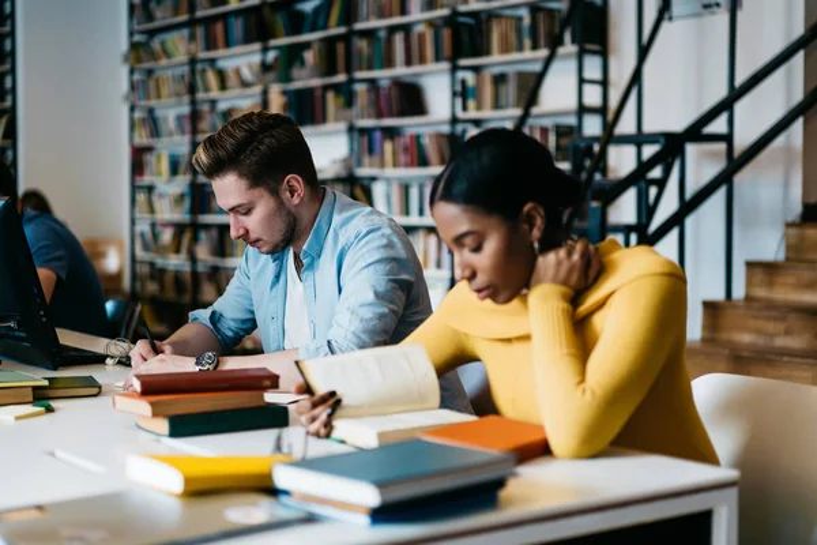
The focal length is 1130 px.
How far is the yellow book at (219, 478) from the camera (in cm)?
128.1
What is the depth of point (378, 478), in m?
1.18
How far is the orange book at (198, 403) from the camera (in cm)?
167.3
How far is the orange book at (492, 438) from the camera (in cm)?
141.0
